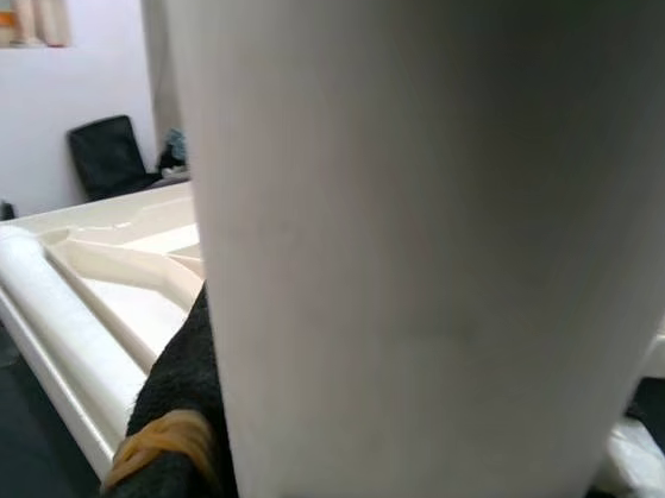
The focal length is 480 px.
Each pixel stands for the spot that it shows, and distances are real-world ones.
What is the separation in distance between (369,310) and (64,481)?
0.237m

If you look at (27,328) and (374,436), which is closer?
(374,436)

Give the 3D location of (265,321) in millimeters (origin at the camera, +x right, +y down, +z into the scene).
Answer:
(-8, 9, 62)

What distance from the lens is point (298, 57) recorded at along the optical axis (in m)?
0.052

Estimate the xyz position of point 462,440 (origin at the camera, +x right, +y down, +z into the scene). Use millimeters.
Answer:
(17, 24, 63)

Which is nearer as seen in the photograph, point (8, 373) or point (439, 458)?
point (439, 458)

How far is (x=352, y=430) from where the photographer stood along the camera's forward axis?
0.064m

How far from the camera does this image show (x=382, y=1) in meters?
0.047

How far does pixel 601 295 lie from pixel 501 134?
0.075ft

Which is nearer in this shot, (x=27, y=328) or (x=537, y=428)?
(x=537, y=428)

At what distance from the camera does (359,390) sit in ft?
0.202

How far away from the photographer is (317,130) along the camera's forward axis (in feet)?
0.175

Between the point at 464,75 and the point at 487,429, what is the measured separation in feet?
0.141

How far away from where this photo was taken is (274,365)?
6.3cm

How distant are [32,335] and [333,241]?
0.934 feet

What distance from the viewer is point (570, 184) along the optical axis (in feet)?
0.173

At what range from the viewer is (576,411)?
6.4 centimetres

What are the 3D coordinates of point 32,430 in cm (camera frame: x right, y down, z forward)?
(-15.8, 9.6, 25.2)

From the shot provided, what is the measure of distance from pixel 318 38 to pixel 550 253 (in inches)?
1.36

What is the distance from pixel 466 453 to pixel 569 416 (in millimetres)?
14

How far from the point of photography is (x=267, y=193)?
2.22 inches
